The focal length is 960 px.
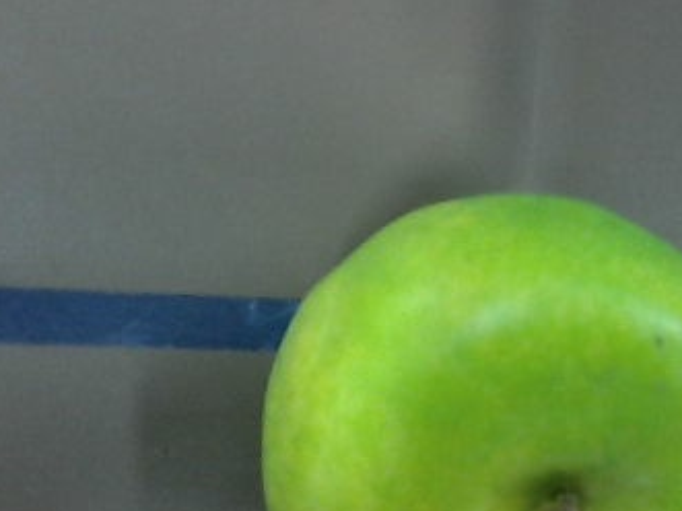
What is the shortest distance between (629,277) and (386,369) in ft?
0.115

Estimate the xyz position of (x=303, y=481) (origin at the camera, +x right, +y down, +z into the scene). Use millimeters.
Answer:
(-5, 30, 132)

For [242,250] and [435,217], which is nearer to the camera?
[435,217]

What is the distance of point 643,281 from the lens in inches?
5.02

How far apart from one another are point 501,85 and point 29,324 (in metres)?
0.097

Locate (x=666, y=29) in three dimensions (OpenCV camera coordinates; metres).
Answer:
(0.065, -0.045, 0.184)

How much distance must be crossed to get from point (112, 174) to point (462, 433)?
0.083m

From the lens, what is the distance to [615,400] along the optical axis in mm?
124

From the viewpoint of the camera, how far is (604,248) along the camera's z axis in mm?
131

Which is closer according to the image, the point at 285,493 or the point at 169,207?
the point at 285,493

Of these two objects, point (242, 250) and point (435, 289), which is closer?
point (435, 289)

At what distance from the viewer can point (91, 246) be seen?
0.572 ft

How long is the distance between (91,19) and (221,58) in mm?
23

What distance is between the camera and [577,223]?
0.137 metres

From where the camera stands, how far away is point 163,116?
17.3cm

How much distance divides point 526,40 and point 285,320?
7.1 centimetres

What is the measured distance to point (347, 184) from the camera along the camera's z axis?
0.179 m

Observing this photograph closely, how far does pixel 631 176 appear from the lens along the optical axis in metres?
0.187

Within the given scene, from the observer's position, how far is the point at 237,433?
18.3cm

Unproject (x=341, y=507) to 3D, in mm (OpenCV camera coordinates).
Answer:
(0, 33, 127)

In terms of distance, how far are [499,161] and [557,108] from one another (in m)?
0.016
